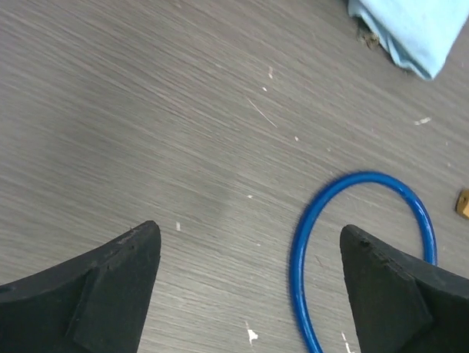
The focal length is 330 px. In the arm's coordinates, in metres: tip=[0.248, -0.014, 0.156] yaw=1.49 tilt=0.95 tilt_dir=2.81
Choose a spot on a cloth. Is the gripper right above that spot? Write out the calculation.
Cloth: at (416, 26)
Going straight down, the gripper lands at: (195, 213)
Error right in the picture ≈ 0.206 m
Error up in the picture ≈ 0.180 m
Picture right, in the arm's axes = (cos(yaw), sin(yaw)) = (cos(1.49), sin(1.49)) = (0.081, 0.997)
Picture up, in the arm's axes = (-sin(yaw), cos(yaw)) = (-0.997, 0.081)
Move = error right × picture right + error up × picture up = 0.206 × (0.081, 0.997) + 0.180 × (-0.997, 0.081) = (-0.163, 0.220) m
Goal = tip + move = (0.248, -0.014) + (-0.163, 0.220) = (0.085, 0.206) m
Distance to move = √((-0.163)² + 0.220²) = 0.274 m
Lined up (within 0.02 m)? 0.274 ≥ 0.02, so no
